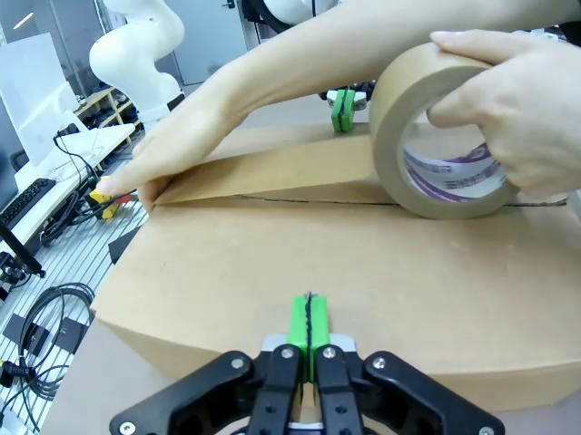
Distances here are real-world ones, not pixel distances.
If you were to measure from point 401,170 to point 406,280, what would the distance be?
6.2 cm

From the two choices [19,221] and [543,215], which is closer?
[543,215]

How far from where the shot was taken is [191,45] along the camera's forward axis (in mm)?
3312

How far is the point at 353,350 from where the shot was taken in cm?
11.1

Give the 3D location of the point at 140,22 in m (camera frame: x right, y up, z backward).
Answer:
(-0.315, 0.426, -0.531)

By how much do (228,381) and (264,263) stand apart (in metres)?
0.111

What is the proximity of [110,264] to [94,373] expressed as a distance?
1.234 feet

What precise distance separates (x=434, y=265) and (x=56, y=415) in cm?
37.2

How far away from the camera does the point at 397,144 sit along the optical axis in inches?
6.48

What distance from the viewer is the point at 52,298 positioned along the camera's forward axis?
0.509m

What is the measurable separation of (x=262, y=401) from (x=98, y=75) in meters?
0.652

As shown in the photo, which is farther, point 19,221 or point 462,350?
point 19,221

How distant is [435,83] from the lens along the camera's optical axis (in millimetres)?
138

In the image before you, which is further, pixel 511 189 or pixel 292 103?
pixel 292 103

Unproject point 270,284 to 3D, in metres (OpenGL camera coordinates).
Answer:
(-0.012, -0.034, -0.188)

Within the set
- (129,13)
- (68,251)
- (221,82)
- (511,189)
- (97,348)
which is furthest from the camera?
(68,251)

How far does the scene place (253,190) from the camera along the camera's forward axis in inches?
9.10

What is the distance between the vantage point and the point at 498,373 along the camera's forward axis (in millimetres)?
125

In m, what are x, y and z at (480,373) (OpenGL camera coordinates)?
(0.092, -0.072, -0.127)

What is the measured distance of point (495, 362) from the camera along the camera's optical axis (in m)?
0.126

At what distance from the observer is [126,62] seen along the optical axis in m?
0.508

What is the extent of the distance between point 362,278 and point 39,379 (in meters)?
0.583

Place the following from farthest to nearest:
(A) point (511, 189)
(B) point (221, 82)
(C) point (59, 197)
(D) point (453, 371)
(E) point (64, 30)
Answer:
1. (E) point (64, 30)
2. (C) point (59, 197)
3. (B) point (221, 82)
4. (A) point (511, 189)
5. (D) point (453, 371)
